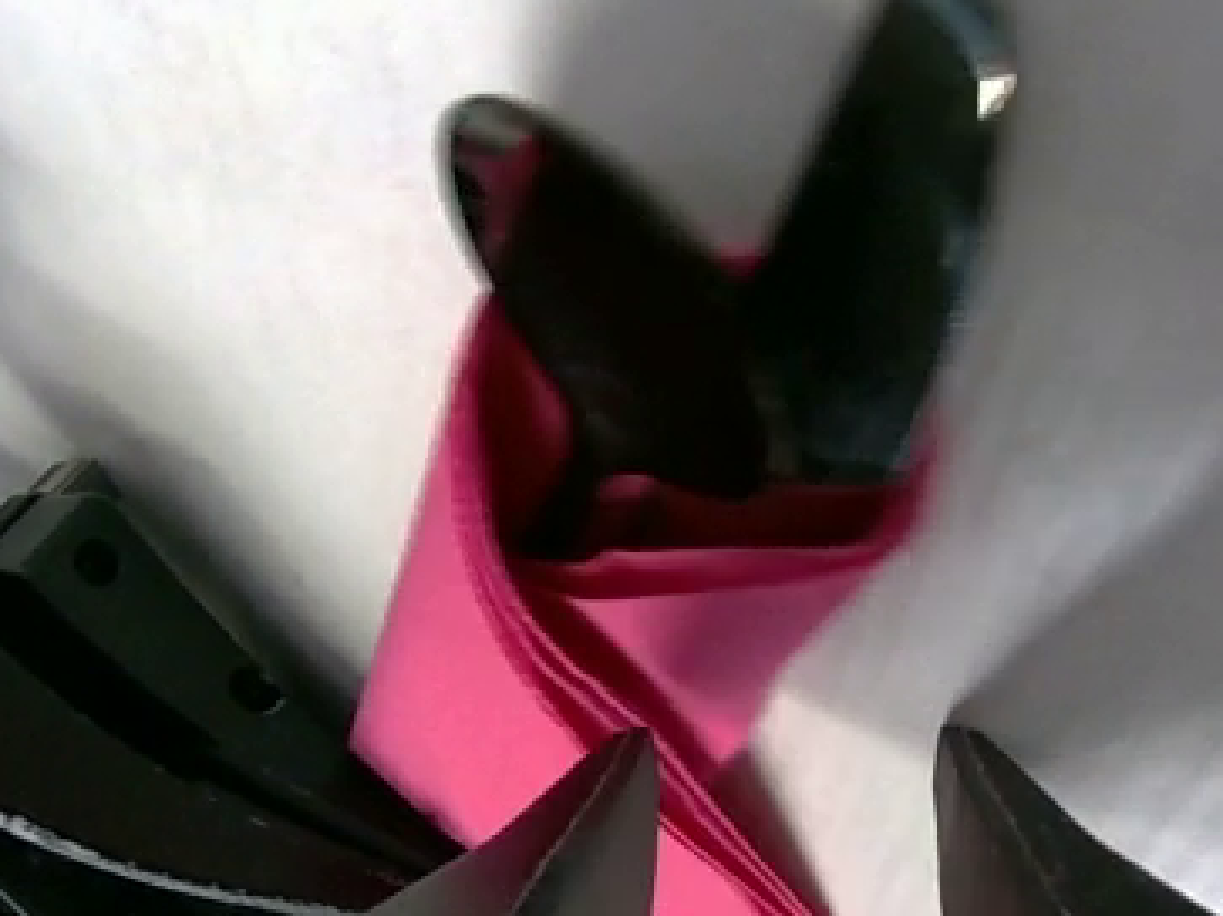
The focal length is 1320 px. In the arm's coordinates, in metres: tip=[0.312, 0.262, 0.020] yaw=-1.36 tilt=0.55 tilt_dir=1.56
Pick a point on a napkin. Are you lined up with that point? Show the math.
Napkin: pixel (608, 688)
Spot straight below the gripper: (859, 682)
Offset right in the image ~ -0.025 m
Offset up in the image ~ 0.000 m
Image right, in the arm's axes = (cos(yaw), sin(yaw)) = (cos(-1.36), sin(-1.36)) = (0.209, -0.978)
Image up, in the arm's axes = (-sin(yaw), cos(yaw)) = (0.978, 0.209)
Move = offset right * image right + offset up * image up = -0.025 * (0.209, -0.978) + 0.000 * (0.978, 0.209) = (-0.005, 0.024) m
New position = tip + move = (0.312, 0.262) + (-0.005, 0.024) = (0.307, 0.286) m
Distance to move = sqrt((-0.005)**2 + 0.024**2) = 0.025 m
Lined up (within 0.02 m)? 0.025 >= 0.02, so no
